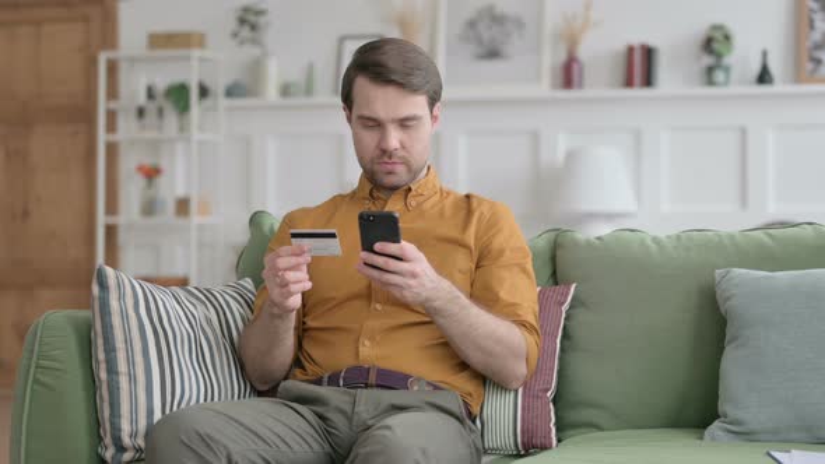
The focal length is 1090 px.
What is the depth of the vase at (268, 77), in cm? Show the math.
Opposite edges: (268, 54), (268, 99)
True span ≈ 23.7 cm
Span in pixels = 99 − 54 = 45 px
Distance = focal length × true span ÷ span in pixels = 1090 × 23.7 ÷ 45 = 574.1 cm
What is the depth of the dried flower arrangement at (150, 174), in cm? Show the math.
Opposite edges: (135, 170), (162, 170)
True span ≈ 14.3 cm
Span in pixels = 162 − 135 = 27 px
Distance = focal length × true span ÷ span in pixels = 1090 × 14.3 ÷ 27 = 577.3 cm
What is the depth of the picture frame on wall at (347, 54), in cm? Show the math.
Opposite edges: (380, 34), (336, 93)
True span ≈ 38.5 cm
Span in pixels = √((380 − 336)² + (93 − 34)²) = 74 px
Distance = focal length × true span ÷ span in pixels = 1090 × 38.5 ÷ 74 = 567.1 cm
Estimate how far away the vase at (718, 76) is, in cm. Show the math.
Opposite edges: (705, 74), (730, 74)
True span ≈ 12.1 cm
Span in pixels = 730 − 705 = 25 px
Distance = focal length × true span ÷ span in pixels = 1090 × 12.1 ÷ 25 = 527.6 cm
